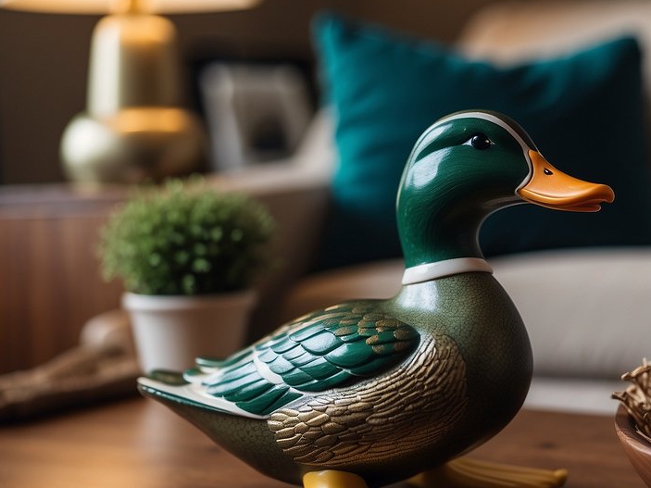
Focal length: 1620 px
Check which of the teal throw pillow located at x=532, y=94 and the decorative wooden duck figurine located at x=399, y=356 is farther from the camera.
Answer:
The teal throw pillow.
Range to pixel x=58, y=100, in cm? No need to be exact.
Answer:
288 centimetres.
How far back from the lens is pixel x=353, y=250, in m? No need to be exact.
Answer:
2.20 metres.
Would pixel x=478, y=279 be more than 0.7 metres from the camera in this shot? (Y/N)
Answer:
Y.
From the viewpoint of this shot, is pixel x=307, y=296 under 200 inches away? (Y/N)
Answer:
Y.
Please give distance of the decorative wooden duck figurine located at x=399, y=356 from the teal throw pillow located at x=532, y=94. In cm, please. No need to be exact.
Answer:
122 centimetres.
